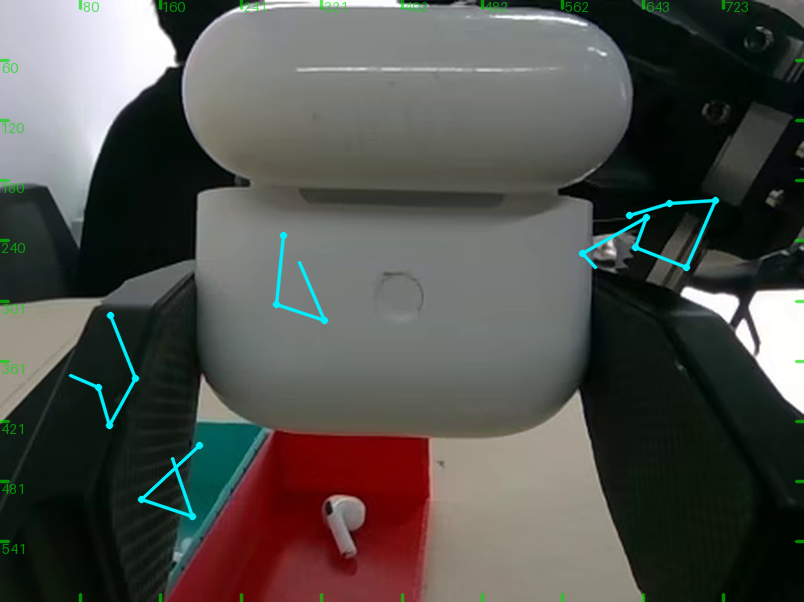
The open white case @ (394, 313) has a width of 1.9 inches.
